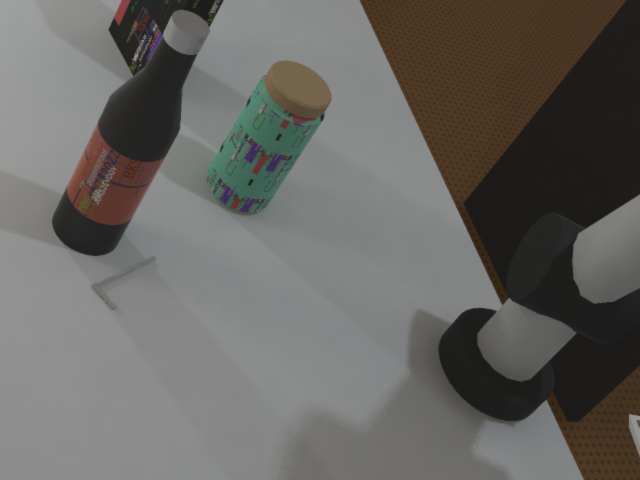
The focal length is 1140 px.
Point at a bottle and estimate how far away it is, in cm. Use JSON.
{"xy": [129, 143], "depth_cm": 87.6}
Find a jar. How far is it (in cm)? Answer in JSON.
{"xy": [268, 136], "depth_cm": 102.2}
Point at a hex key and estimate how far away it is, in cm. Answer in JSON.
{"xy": [117, 276], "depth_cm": 95.3}
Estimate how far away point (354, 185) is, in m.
1.208
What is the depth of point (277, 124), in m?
1.012
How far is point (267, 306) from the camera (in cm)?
102.1
